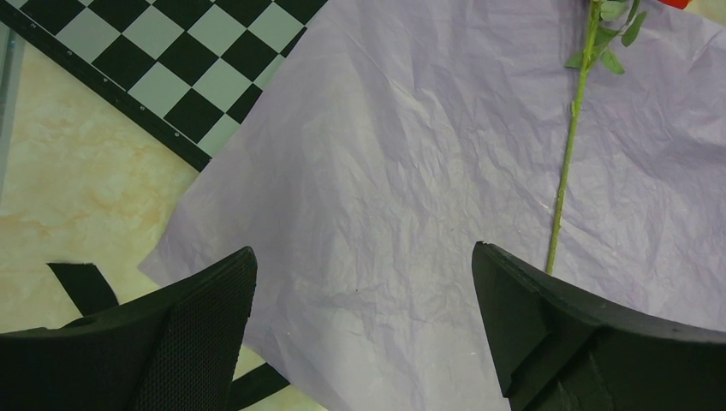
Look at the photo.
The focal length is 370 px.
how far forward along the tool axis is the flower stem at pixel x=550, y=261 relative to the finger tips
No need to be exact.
Approximately 11 centimetres
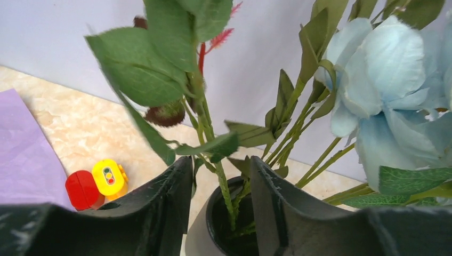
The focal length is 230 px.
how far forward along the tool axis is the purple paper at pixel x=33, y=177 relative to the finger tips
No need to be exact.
Approximately 10 centimetres
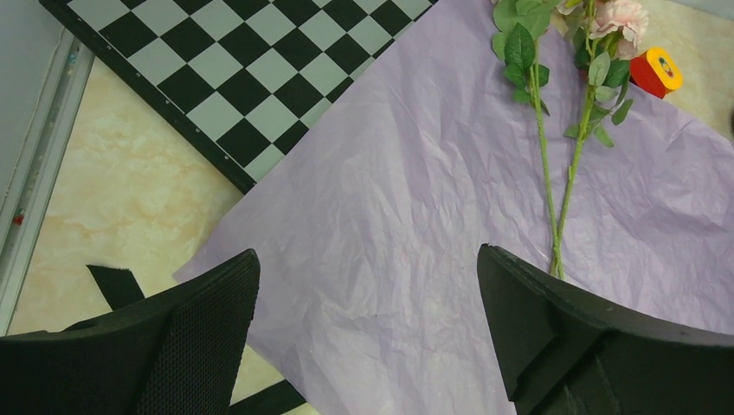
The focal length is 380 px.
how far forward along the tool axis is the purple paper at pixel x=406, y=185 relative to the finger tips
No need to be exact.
Approximately 17 centimetres
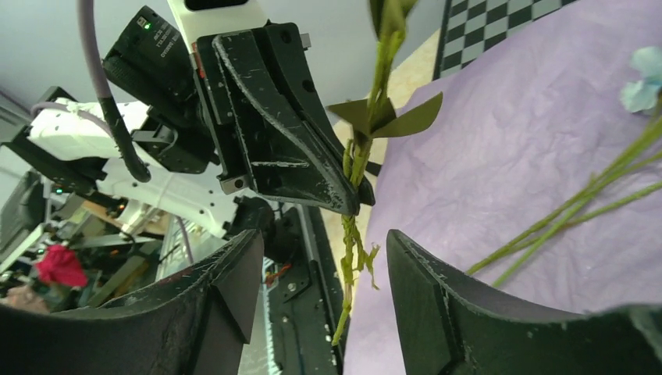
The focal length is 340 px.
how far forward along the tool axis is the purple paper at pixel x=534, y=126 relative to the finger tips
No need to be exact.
Approximately 25 centimetres
